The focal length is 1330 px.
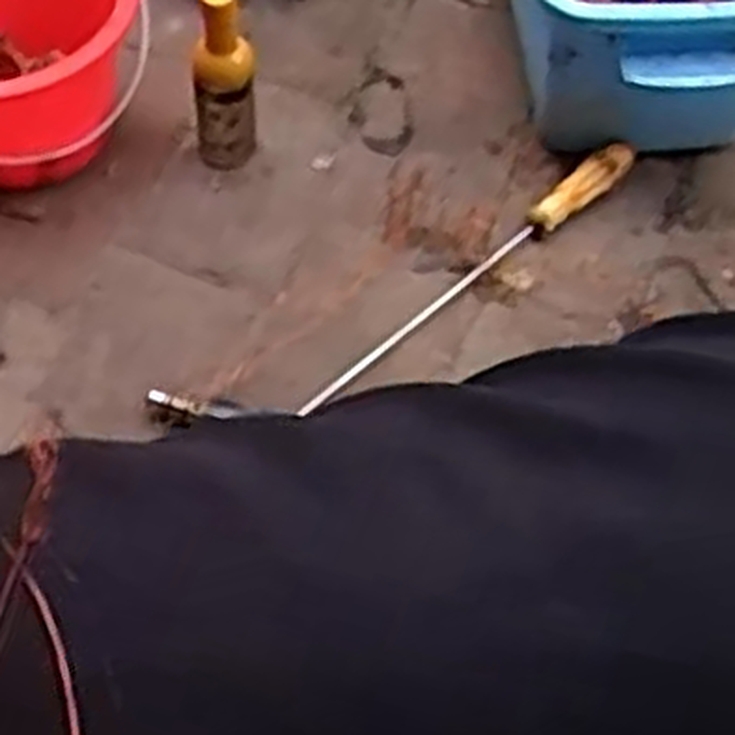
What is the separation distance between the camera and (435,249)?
3.038ft

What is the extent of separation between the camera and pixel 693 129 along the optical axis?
891mm

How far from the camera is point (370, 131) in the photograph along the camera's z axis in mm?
966

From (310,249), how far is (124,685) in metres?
0.629

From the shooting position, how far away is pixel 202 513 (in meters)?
0.328

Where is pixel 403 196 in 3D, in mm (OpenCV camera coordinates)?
(26, -120, 927)

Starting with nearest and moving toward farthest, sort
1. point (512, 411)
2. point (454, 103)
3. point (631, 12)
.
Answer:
point (512, 411) → point (631, 12) → point (454, 103)

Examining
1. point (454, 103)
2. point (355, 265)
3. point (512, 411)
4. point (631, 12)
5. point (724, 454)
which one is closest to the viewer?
point (724, 454)

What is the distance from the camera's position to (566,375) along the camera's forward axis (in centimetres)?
31.3

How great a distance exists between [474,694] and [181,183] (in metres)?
0.726

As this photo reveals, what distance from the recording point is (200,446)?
1.145 feet

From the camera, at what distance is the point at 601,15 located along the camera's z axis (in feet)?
2.730

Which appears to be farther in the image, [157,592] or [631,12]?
[631,12]

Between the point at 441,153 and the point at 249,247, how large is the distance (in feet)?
0.500

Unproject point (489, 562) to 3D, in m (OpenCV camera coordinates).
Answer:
(0.026, 0.041, 0.286)

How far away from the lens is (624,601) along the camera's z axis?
0.281 meters

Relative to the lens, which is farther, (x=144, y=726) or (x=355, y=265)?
(x=355, y=265)

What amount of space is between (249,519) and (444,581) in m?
0.055

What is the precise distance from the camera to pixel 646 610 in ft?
0.921

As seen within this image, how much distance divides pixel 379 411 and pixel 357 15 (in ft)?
2.603

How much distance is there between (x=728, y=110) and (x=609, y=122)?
0.079 m

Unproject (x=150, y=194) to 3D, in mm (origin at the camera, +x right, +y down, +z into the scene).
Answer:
(-159, -126, 960)
